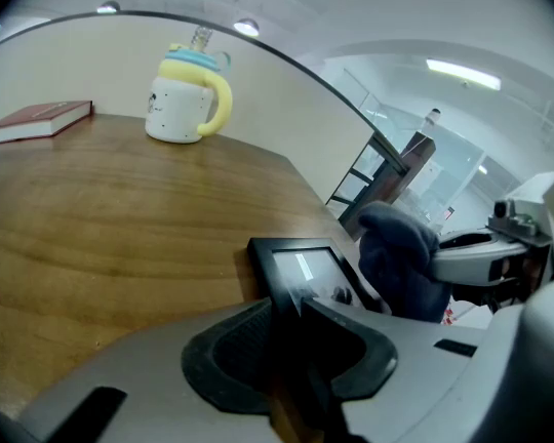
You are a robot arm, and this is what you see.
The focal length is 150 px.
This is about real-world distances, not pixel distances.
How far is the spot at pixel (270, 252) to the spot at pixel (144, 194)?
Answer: About 14.6 centimeters.
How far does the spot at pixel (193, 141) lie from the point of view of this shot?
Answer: About 26.5 centimeters.
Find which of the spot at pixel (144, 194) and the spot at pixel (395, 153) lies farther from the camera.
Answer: The spot at pixel (395, 153).
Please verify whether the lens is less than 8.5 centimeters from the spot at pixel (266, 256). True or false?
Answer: False.
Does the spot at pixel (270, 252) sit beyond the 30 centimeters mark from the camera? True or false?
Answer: False.
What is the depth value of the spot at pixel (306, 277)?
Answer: About 13.3 centimeters.
